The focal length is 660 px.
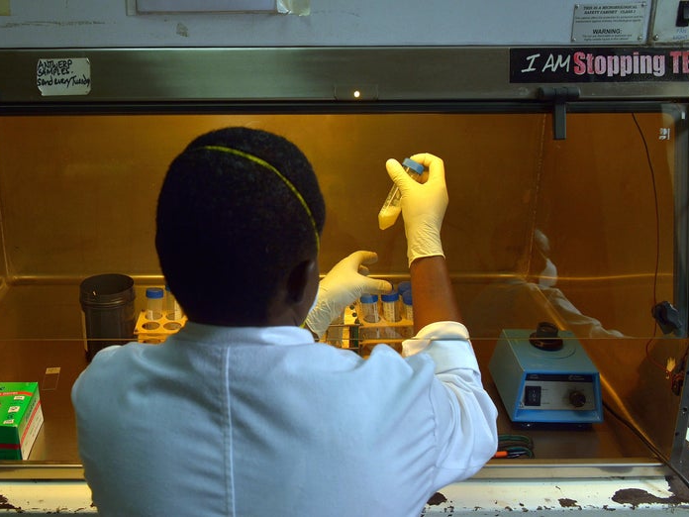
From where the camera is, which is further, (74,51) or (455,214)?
(455,214)

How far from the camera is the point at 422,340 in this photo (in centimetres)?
117

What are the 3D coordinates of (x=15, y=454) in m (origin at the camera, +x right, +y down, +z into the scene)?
(-0.68, 0.40, 1.37)

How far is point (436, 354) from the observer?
1046mm

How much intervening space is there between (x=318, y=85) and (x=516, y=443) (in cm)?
87

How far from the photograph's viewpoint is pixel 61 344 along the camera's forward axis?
5.27 feet

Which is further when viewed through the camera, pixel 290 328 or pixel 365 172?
pixel 365 172

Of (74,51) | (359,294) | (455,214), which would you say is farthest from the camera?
(455,214)

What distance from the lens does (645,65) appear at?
1223mm

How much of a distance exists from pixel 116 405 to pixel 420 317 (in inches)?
23.1

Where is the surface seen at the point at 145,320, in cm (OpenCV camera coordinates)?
(-47, 15, 156)

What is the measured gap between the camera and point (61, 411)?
1.55 metres

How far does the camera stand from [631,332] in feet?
4.70

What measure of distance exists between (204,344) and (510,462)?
838mm

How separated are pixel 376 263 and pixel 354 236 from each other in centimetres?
9

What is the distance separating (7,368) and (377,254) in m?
0.92

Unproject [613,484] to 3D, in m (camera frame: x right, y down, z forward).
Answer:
(0.54, 0.45, 1.33)

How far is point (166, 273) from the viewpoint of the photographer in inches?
30.1

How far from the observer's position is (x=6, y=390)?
56.3 inches

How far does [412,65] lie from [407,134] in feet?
1.16

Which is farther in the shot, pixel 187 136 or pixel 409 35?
pixel 187 136

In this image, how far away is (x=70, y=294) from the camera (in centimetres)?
161

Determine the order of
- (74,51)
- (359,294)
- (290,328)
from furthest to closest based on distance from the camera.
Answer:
(359,294), (74,51), (290,328)
